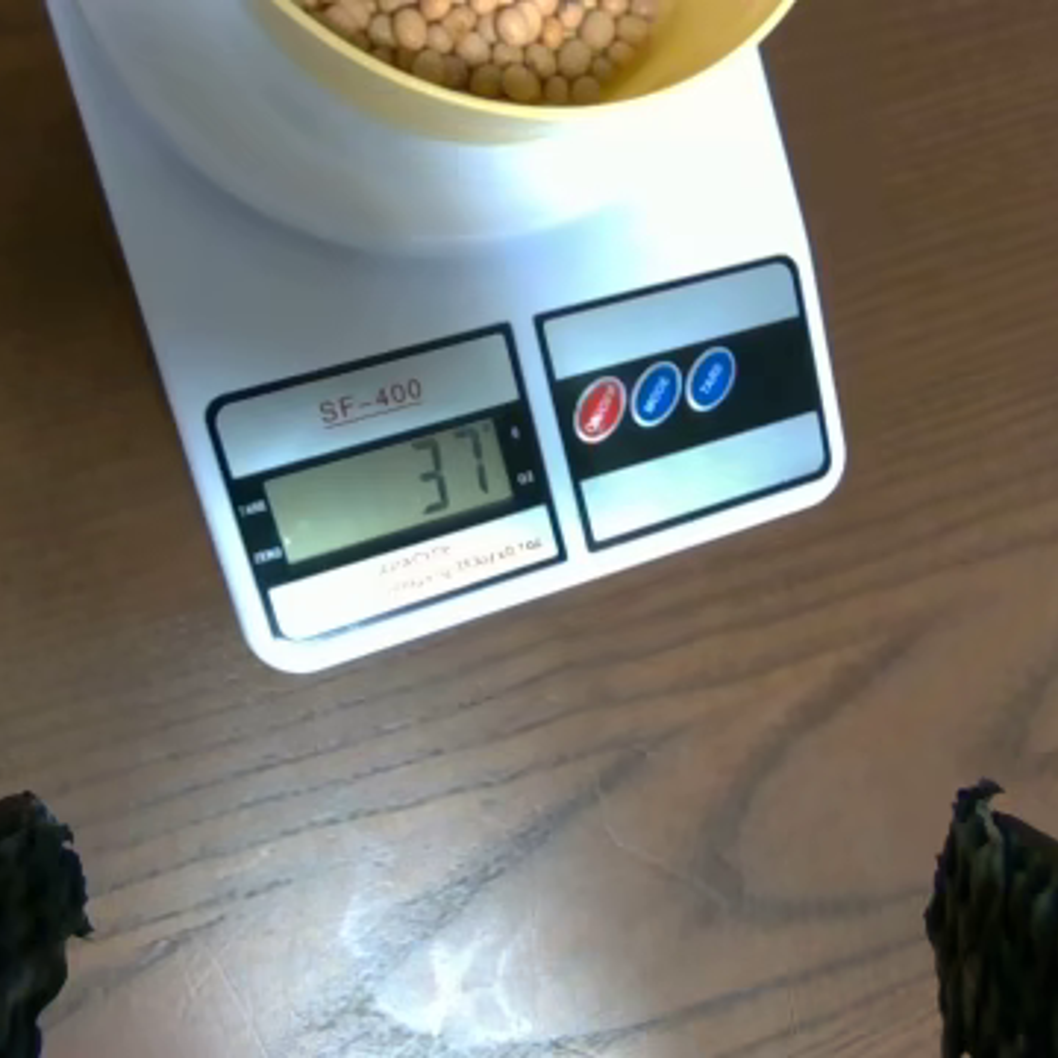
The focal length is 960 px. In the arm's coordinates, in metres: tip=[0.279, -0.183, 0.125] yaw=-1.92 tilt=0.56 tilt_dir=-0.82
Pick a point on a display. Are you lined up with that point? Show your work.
Display: at (430, 480)
Going straight down, the gripper lands at: (354, 691)
Gap right in the image ≈ 0.013 m
Gap up in the image ≈ 0.048 m
Image right, in the arm's axes = (cos(yaw), sin(yaw)) = (cos(-1.92), sin(-1.92)) = (-0.342, -0.940)
Image up, in the arm's axes = (-sin(yaw), cos(yaw)) = (0.940, -0.342)
Move = gap right × image right + gap up × image up = 0.013 × (-0.342, -0.940) + 0.048 × (0.940, -0.342) = (0.041, -0.029) m
Target = tip + move = (0.279, -0.183) + (0.041, -0.029) = (0.320, -0.212) m
Distance to move = √(0.041² + (-0.029)²) = 0.050 m
Lined up (within 0.02 m)? 0.050 ≥ 0.02, so no
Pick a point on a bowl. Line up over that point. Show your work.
Bowl: at (324, 54)
Going straight down, the gripper lands at: (354, 691)
Gap right in the image ≈ -0.015 m
Gap up in the image ≈ 0.106 m
Image right, in the arm's axes = (cos(yaw), sin(yaw)) = (cos(-1.92), sin(-1.92)) = (-0.342, -0.940)
Image up, in the arm's axes = (-sin(yaw), cos(yaw)) = (0.940, -0.342)
Move = gap right × image right + gap up × image up = -0.015 × (-0.342, -0.940) + 0.106 × (0.940, -0.342) = (0.105, -0.022) m
Target = tip + move = (0.279, -0.183) + (0.105, -0.022) = (0.384, -0.205) m
Distance to move = √(0.105² + (-0.022)²) = 0.107 m
Lined up before the move (within 0.02 m)? 0.107 ≥ 0.02, so no
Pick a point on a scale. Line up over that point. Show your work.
Scale: at (489, 336)
Going straight down, the gripper lands at: (354, 691)
Gap right in the image ≈ 0.025 m
Gap up in the image ≈ 0.080 m
Image right, in the arm's axes = (cos(yaw), sin(yaw)) = (cos(-1.92), sin(-1.92)) = (-0.342, -0.940)
Image up, in the arm's axes = (-sin(yaw), cos(yaw)) = (0.940, -0.342)
Move = gap right × image right + gap up × image up = 0.025 × (-0.342, -0.940) + 0.080 × (0.940, -0.342) = (0.067, -0.051) m
Target = tip + move = (0.279, -0.183) + (0.067, -0.051) = (0.346, -0.234) m
Distance to move = √(0.067² + (-0.051)²) = 0.084 m
Lined up before the move (within 0.02 m)? 0.084 ≥ 0.02, so no
